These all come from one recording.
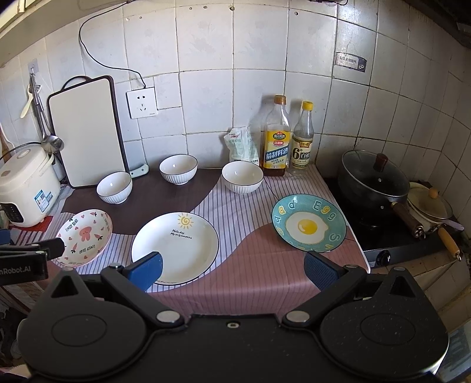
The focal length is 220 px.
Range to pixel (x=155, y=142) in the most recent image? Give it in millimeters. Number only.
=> 670
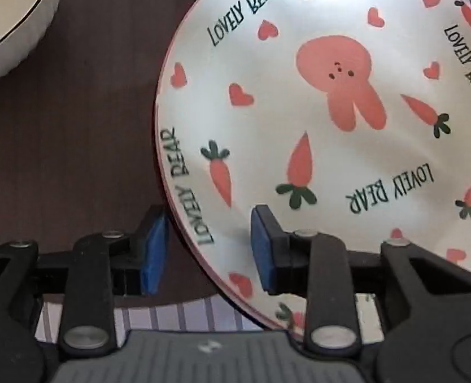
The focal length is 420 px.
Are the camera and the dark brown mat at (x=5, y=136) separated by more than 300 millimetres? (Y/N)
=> N
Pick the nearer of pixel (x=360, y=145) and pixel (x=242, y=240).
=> pixel (x=242, y=240)
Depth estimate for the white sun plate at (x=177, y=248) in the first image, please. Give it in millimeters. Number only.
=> 498
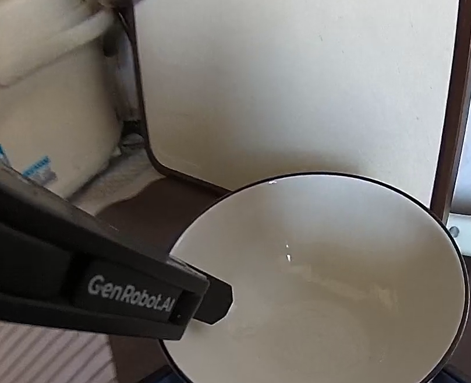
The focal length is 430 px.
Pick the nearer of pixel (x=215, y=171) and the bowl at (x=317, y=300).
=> bowl at (x=317, y=300)
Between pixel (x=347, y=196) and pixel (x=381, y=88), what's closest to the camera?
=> pixel (x=347, y=196)
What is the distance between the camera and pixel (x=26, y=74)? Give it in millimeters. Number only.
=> 311
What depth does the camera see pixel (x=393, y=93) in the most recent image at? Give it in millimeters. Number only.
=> 216
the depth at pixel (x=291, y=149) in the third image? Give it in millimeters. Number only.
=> 282
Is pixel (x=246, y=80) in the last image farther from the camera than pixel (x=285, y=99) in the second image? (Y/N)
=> Y
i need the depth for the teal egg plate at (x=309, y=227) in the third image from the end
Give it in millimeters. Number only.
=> 538
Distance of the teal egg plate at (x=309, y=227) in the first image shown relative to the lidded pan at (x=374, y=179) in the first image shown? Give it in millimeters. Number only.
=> 244
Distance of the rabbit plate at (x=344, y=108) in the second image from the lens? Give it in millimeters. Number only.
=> 202
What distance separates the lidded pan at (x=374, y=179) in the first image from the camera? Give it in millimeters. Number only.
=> 530
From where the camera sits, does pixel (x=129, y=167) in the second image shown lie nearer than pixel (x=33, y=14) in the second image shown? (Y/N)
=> N
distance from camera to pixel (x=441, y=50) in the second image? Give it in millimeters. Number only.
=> 208
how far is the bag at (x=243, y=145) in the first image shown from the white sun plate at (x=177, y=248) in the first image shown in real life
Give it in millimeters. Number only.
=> 369
